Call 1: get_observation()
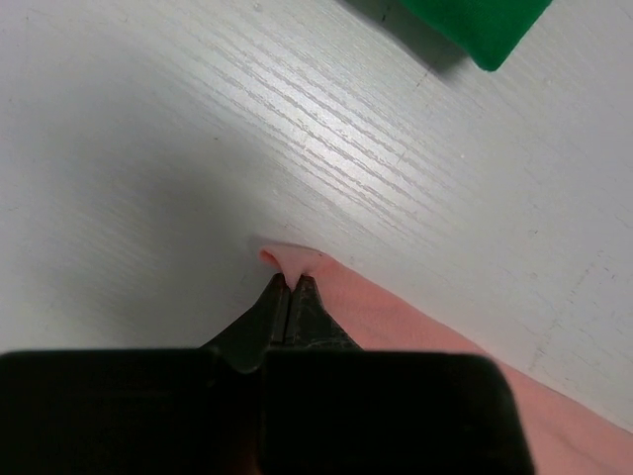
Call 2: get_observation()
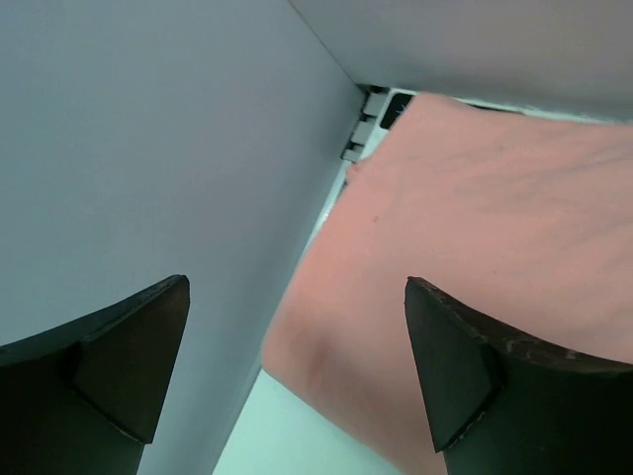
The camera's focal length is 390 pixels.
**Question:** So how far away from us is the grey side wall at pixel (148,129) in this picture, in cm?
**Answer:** approximately 24.2 cm

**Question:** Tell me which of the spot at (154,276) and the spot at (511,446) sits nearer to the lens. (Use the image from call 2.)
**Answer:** the spot at (511,446)

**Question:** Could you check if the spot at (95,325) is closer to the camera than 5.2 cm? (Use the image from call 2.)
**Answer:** no

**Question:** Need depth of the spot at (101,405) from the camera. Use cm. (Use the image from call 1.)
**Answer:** approximately 3.2 cm

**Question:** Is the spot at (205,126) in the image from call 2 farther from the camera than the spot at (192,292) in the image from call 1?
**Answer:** yes

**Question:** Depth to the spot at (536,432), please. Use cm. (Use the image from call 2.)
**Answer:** approximately 6.3 cm

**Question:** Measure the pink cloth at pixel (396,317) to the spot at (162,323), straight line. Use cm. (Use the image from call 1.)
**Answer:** approximately 9.2 cm

